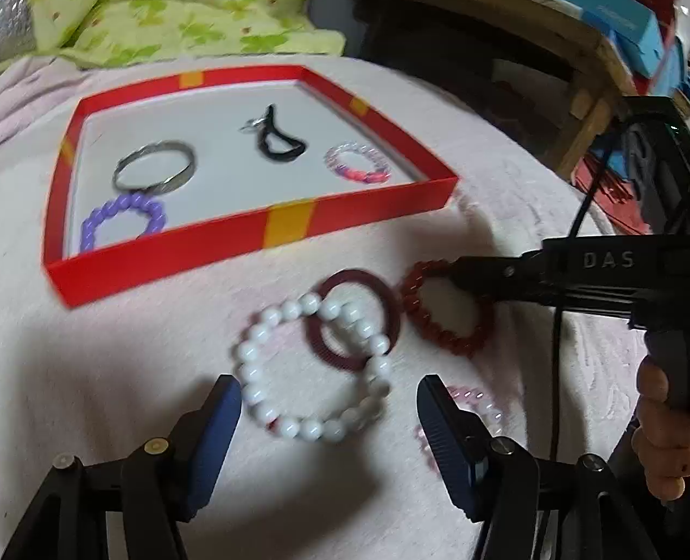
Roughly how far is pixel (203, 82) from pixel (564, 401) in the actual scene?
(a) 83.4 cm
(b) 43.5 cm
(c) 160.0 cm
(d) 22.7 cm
(b) 43.5 cm
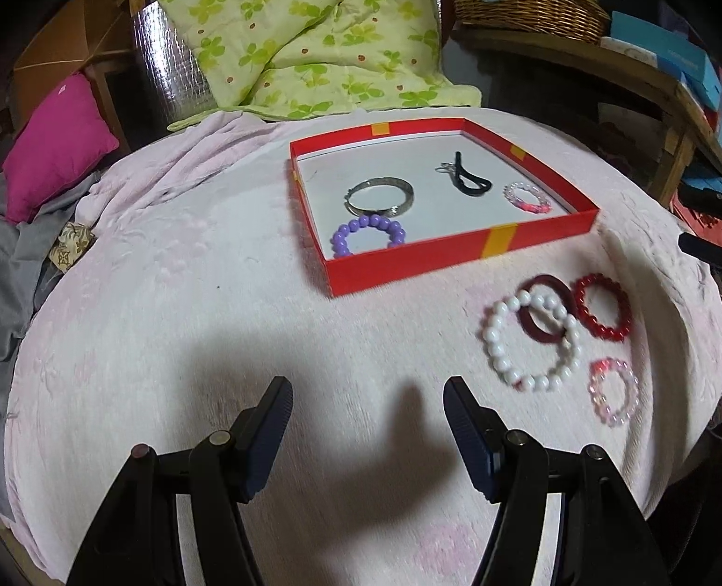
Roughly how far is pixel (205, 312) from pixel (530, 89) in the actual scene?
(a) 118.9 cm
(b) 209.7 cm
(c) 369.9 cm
(a) 118.9 cm
